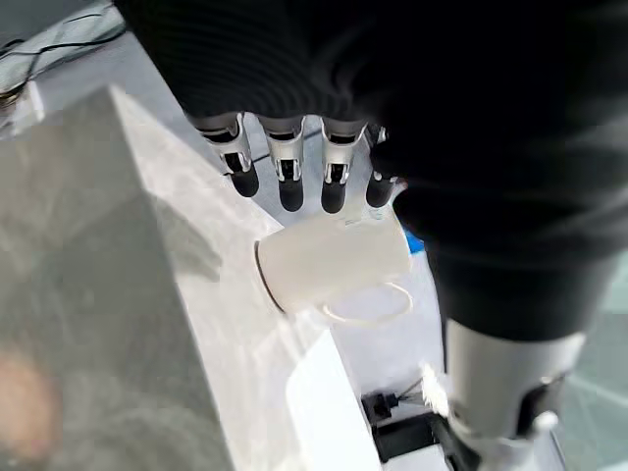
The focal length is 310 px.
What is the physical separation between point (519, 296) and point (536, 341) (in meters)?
0.017

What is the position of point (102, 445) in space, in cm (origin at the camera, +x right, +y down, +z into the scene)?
(-11.5, 10.1, 16.1)

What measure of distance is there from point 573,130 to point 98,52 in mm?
928

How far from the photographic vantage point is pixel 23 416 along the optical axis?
0.164 metres

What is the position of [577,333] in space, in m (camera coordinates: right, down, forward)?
(0.069, 0.021, 0.082)

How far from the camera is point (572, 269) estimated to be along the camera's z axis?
2.72 inches

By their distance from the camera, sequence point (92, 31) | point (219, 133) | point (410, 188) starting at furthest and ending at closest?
point (92, 31) > point (219, 133) > point (410, 188)

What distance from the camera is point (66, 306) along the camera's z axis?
17.0cm

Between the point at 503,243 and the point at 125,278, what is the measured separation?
0.178 m

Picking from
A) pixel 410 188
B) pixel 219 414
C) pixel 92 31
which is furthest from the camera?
pixel 92 31

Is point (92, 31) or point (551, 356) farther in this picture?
point (92, 31)

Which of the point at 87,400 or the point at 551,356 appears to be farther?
the point at 87,400

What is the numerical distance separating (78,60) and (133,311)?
823mm

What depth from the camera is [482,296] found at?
79 mm

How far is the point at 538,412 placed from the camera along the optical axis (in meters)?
0.101

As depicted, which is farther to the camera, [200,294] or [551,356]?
[200,294]

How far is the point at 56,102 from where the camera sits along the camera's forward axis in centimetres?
68.3

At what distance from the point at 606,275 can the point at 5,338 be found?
269mm

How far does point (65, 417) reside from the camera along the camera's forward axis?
164 mm

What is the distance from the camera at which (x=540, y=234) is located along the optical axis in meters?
0.064

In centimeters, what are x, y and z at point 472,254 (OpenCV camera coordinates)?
(3.5, 0.0, 7.1)

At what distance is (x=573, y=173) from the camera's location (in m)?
0.055
